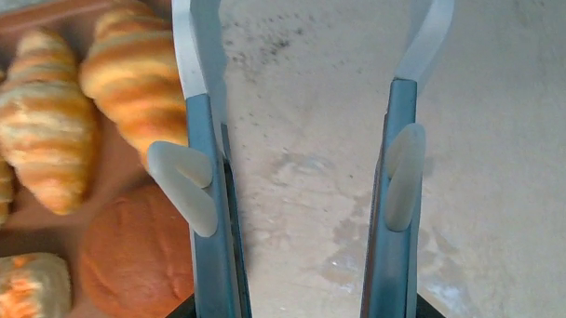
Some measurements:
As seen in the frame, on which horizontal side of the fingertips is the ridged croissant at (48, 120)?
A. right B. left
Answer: B. left
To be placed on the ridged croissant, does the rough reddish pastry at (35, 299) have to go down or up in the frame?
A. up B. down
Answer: A. up
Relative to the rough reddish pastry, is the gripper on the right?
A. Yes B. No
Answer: A. Yes
